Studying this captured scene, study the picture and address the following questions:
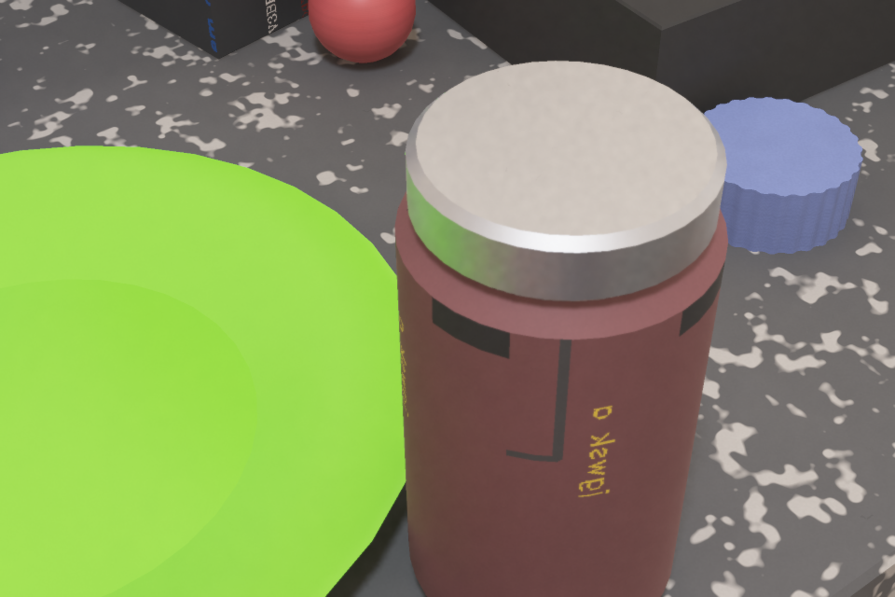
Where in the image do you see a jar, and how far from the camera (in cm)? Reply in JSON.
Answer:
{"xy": [555, 328], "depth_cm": 23.6}

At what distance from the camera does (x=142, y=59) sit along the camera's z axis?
503 mm

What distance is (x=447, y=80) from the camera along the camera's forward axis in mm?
490

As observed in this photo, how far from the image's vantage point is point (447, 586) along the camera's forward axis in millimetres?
300

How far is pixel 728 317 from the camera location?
393 mm

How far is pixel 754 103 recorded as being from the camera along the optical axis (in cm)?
43.7

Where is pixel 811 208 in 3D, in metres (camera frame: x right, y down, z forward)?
(0.111, -0.027, 0.405)

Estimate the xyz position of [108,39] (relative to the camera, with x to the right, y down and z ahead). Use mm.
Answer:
(-131, -100, 514)

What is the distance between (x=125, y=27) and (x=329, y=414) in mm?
239

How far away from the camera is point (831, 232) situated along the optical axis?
41.8 cm

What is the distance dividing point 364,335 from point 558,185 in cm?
13.9

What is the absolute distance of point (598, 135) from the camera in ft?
0.812

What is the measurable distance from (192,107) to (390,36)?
7.6 cm

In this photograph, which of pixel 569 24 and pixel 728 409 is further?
pixel 569 24

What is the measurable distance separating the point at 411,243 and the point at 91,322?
0.551ft

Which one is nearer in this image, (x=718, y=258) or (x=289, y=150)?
(x=718, y=258)

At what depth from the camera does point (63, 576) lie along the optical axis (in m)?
0.321
